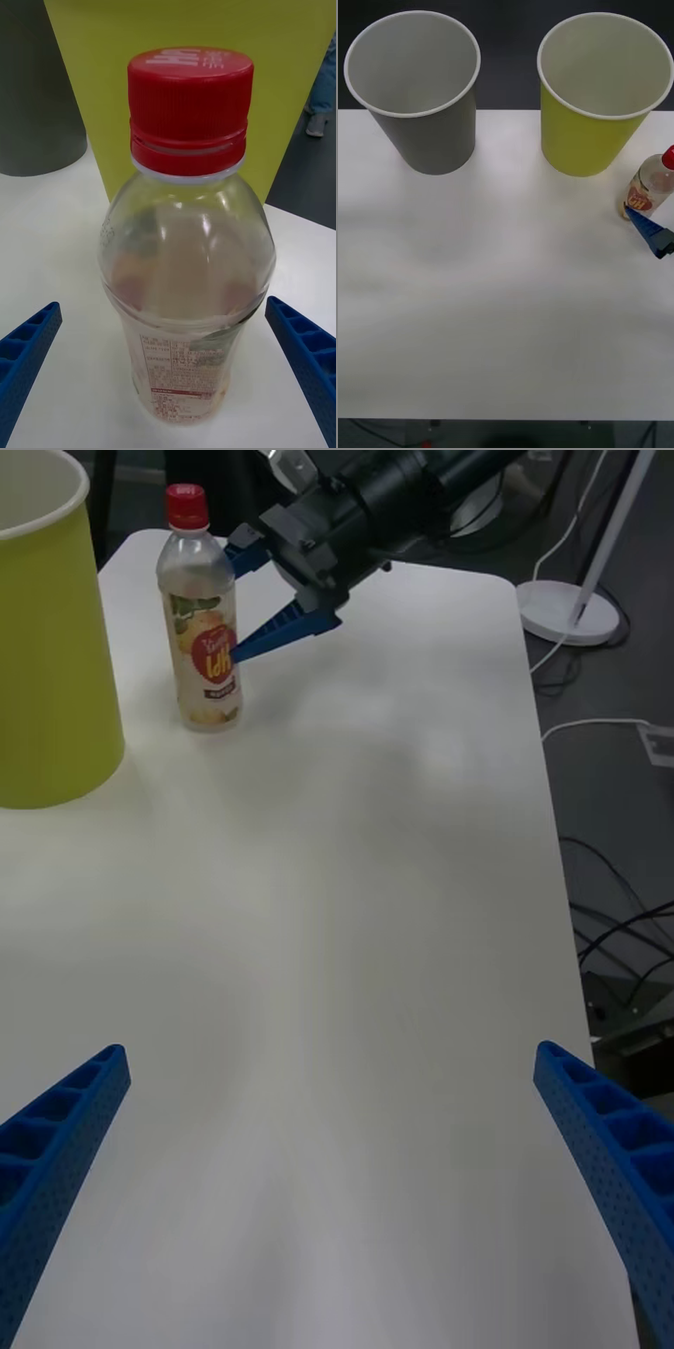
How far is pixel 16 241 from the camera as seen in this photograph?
0.315 m

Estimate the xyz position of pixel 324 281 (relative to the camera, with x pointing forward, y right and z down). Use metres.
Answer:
(0.268, 0.152, 0.056)

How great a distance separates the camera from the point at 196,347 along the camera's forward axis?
99 mm

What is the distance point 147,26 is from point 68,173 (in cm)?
32.1

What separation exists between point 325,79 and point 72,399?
241.6 cm

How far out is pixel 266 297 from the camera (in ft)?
0.841

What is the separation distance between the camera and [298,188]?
1575 mm

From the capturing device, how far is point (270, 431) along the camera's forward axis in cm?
18.2

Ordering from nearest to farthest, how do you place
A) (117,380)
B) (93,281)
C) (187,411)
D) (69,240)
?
(187,411)
(117,380)
(93,281)
(69,240)

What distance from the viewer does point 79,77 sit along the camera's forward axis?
17.5cm

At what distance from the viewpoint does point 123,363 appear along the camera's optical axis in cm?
21.6

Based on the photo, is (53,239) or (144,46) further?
(53,239)

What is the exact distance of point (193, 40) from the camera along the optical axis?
129 millimetres

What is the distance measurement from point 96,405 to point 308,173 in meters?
1.806

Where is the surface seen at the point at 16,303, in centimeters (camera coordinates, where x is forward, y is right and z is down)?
(25.7, -14.3, 7.5)

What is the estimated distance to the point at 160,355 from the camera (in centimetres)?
10.7

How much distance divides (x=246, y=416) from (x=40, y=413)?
0.144 meters

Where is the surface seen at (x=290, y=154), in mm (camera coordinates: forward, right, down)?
(1849, 816, -458)

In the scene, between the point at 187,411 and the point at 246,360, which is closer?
the point at 187,411

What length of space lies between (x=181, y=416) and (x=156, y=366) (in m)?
0.077

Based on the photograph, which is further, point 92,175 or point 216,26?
point 92,175

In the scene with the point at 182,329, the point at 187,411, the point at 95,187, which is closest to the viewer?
the point at 182,329

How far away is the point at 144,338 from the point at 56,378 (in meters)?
0.153
